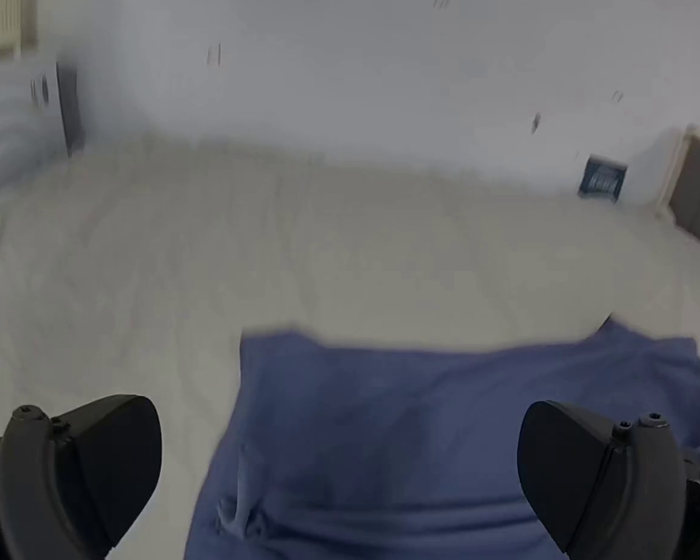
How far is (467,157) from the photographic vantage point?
92.9cm

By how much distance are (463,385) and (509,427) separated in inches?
2.61

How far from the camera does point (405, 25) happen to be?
2.377 ft

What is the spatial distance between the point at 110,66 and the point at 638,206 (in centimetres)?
188.4

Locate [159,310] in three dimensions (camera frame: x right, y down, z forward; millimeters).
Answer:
(-227, 42, 372)

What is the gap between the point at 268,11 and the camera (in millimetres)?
724

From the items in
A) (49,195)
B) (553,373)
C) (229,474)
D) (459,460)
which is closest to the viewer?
(229,474)

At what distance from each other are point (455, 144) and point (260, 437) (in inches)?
35.80

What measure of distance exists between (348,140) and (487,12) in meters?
0.547

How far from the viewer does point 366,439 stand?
0.944 ft

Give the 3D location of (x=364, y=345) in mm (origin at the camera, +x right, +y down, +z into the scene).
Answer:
(16, 72, 372)

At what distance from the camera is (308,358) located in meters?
0.347

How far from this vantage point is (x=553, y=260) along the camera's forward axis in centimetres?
54.9

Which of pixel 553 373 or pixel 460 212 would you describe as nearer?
pixel 553 373

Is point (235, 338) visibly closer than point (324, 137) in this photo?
Yes

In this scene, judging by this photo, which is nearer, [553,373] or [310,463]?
[310,463]

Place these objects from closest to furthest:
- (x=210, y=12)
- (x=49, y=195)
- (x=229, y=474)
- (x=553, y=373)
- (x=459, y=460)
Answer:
(x=229, y=474)
(x=459, y=460)
(x=553, y=373)
(x=49, y=195)
(x=210, y=12)

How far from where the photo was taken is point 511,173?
3.085ft

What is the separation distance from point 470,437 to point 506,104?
0.893 metres

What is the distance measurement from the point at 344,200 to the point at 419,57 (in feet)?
1.612

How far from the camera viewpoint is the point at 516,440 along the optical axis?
11.36 inches

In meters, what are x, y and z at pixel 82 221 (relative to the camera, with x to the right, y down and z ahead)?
(-0.483, -0.090, 0.491)

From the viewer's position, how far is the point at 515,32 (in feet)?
2.274
